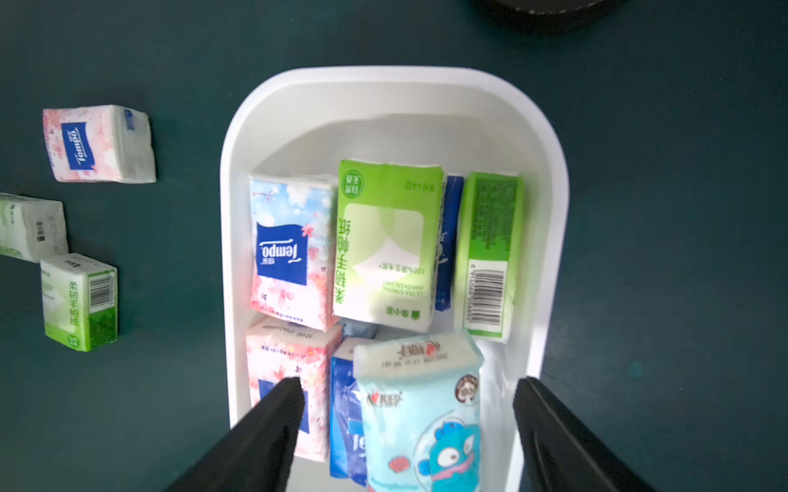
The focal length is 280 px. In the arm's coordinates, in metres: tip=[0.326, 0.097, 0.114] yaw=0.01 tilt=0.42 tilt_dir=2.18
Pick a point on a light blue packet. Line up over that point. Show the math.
Light blue packet: at (421, 417)
Spot straight below the gripper: (426, 352)
Error right in the picture ≈ 0.000 m
Error up in the picture ≈ -0.022 m
Picture right, in the arm's axes = (cos(yaw), sin(yaw)) = (cos(0.01), sin(0.01)) = (1.000, 0.010)
Picture up, in the arm's axes = (-sin(yaw), cos(yaw)) = (-0.010, 1.000)
Move = error right * picture right + error up * picture up = 0.000 * (1.000, 0.010) + (-0.022) * (-0.010, 1.000) = (0.000, -0.022) m
Target = tip + move = (0.326, 0.097) + (0.000, -0.022) = (0.326, 0.075) m
Length of the move = sqrt(0.000^2 + (-0.022)^2) = 0.022 m
Lined up to begin with (within 0.02 m)? 0.022 >= 0.02, so no
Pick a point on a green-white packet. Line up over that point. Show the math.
Green-white packet: at (388, 242)
Spot straight below the gripper: (426, 352)
Error right in the picture ≈ -0.022 m
Error up in the picture ≈ 0.045 m
Picture right, in the arm's axes = (cos(yaw), sin(yaw)) = (cos(0.01), sin(0.01)) = (1.000, 0.010)
Picture up, in the arm's axes = (-sin(yaw), cos(yaw)) = (-0.010, 1.000)
Move = error right * picture right + error up * picture up = -0.022 * (1.000, 0.010) + 0.045 * (-0.010, 1.000) = (-0.022, 0.045) m
Target = tip + move = (0.326, 0.097) + (-0.022, 0.045) = (0.304, 0.142) m
Length of the move = sqrt((-0.022)^2 + 0.045^2) = 0.050 m
Lined up to begin with (within 0.02 m)? 0.050 >= 0.02, so no
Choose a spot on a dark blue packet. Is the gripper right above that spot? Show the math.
Dark blue packet: at (450, 238)
Spot straight below the gripper: (426, 352)
Error right in the picture ≈ 0.007 m
Error up in the picture ≈ 0.047 m
Picture right, in the arm's axes = (cos(yaw), sin(yaw)) = (cos(0.01), sin(0.01)) = (1.000, 0.010)
Picture up, in the arm's axes = (-sin(yaw), cos(yaw)) = (-0.010, 1.000)
Move = error right * picture right + error up * picture up = 0.007 * (1.000, 0.010) + 0.047 * (-0.010, 1.000) = (0.007, 0.047) m
Target = tip + move = (0.326, 0.097) + (0.007, 0.047) = (0.333, 0.144) m
Length of the move = sqrt(0.007^2 + 0.047^2) = 0.048 m
Lined up (within 0.02 m)? 0.048 >= 0.02, so no
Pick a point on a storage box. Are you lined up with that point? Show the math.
Storage box: at (384, 80)
Spot straight below the gripper: (426, 352)
Error right in the picture ≈ -0.024 m
Error up in the picture ≈ 0.115 m
Picture right, in the arm's axes = (cos(yaw), sin(yaw)) = (cos(0.01), sin(0.01)) = (1.000, 0.010)
Picture up, in the arm's axes = (-sin(yaw), cos(yaw)) = (-0.010, 1.000)
Move = error right * picture right + error up * picture up = -0.024 * (1.000, 0.010) + 0.115 * (-0.010, 1.000) = (-0.025, 0.115) m
Target = tip + move = (0.326, 0.097) + (-0.025, 0.115) = (0.301, 0.212) m
Length of the move = sqrt((-0.025)^2 + 0.115^2) = 0.118 m
Lined up (within 0.02 m)? 0.118 >= 0.02, so no
